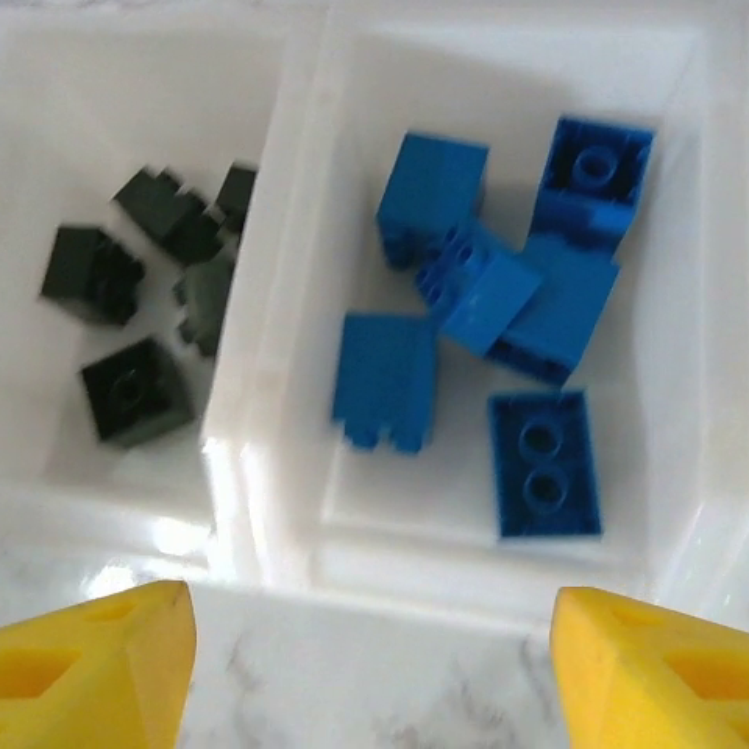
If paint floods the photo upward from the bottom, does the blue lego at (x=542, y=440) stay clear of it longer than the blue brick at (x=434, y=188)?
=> no
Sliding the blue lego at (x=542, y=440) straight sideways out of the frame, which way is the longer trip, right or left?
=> left
